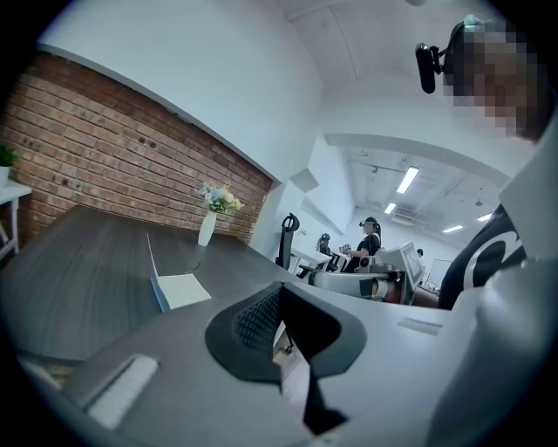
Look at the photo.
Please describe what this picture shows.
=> A wide-angle view shows a black gripper over a table with an open, book-like object and a vase of flowers, with a brick wall on the left and several people in a bright white room on the right.
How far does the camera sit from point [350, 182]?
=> 3.43 m
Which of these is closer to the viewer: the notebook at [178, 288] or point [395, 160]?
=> The notebook at [178, 288]
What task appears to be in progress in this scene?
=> Possibly handling items on a table
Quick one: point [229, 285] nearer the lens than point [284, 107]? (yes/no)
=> Yes
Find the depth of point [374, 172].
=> 2.64 m
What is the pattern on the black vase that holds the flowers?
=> The vase holding the flowers is white rather than black, and no pattern is evident on it.
